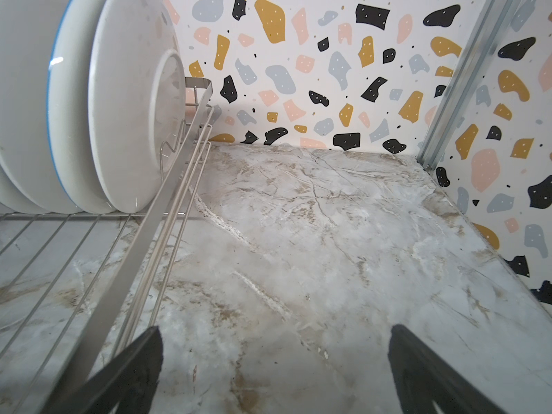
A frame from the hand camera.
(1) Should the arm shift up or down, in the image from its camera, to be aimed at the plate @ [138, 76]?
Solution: Up
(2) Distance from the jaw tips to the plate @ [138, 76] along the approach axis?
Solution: 0.137 m
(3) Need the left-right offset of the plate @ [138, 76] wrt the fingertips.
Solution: Left by 0.108 m
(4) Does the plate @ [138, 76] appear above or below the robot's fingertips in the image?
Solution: Above
